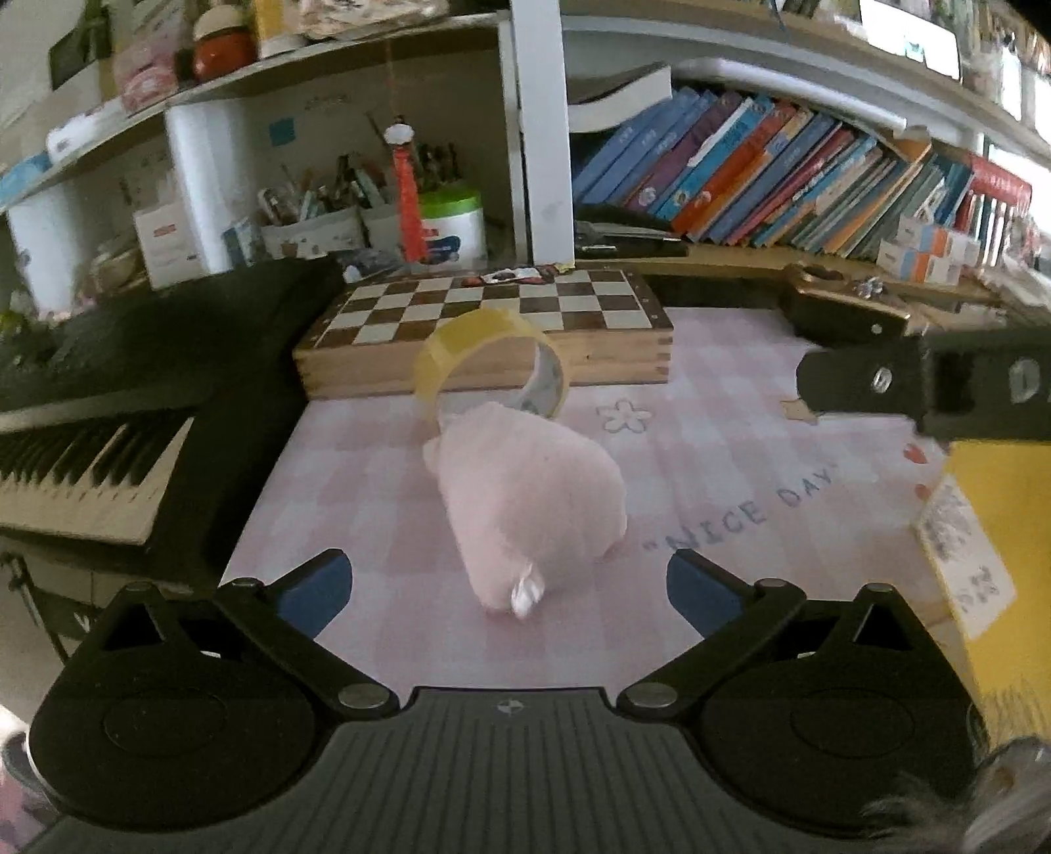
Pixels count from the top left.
**Width across the pink plush toy at column 534, row 496, please.**
about 7.5 cm

**Report the depth value at the chessboard box at column 337, row 366.**
about 35.3 cm

